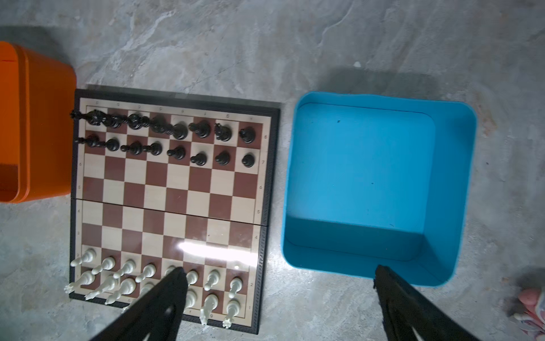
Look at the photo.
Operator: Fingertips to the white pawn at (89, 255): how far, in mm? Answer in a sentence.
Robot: From the fingertips, the distance to the white pawn at (89, 255) comes to 326 mm.
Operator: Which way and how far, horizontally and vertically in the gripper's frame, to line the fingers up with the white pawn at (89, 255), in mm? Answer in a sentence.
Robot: It's 266 mm to the left and 136 mm down in the gripper's frame.
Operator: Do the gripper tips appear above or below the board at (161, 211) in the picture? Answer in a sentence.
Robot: The gripper tips appear below the board at (161, 211) in the picture.
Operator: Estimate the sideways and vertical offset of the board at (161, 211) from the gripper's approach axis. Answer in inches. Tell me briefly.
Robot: It's 6 in to the left and 3 in down.
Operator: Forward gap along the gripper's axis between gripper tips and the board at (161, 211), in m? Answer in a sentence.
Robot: Only counting the approach direction, the board at (161, 211) is forward of the fingertip plane by 0.15 m.
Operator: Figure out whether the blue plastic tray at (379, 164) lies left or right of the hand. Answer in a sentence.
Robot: The blue plastic tray at (379, 164) is positioned to the gripper's right.
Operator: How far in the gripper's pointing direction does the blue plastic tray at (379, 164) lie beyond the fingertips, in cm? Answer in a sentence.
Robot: Depth-wise, along the approach, the blue plastic tray at (379, 164) lies in front of the fingers by 16 cm.
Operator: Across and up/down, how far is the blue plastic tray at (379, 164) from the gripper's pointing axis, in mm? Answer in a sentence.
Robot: Move the gripper 133 mm to the right and 22 mm down.
